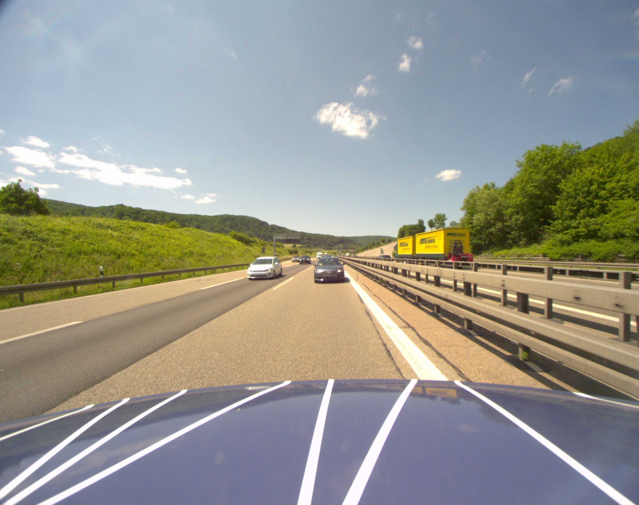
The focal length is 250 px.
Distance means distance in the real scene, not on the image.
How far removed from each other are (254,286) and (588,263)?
28155mm

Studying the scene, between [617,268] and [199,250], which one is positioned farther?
[199,250]

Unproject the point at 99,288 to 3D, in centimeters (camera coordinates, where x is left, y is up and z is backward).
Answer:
(1153, -192, -1347)

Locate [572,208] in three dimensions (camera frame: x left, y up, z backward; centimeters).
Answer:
(-2393, 410, -2202)

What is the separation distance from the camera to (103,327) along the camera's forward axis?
666 cm

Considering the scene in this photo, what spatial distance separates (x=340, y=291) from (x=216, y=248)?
35633 mm

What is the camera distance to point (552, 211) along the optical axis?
27.4m

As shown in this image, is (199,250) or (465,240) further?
(199,250)

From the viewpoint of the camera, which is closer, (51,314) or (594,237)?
(51,314)

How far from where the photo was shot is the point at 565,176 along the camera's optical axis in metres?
26.7

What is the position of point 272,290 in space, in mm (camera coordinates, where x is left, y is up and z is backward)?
(2275, -1873, -12124)

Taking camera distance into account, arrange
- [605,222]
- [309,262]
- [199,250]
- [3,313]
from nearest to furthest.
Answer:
[3,313]
[605,222]
[199,250]
[309,262]

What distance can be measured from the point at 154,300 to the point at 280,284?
5.95 m

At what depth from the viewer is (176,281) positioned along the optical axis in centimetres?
1875

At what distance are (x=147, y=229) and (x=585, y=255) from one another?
44846mm

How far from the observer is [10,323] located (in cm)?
753

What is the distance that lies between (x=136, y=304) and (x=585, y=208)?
34.8m

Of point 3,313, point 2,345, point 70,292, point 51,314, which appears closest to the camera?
point 2,345

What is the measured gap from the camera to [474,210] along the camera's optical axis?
39.1 meters

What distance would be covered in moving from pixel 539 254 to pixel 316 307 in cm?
2986

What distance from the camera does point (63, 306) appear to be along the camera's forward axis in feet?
33.2

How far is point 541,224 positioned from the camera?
96.3 feet

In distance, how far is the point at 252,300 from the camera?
966cm
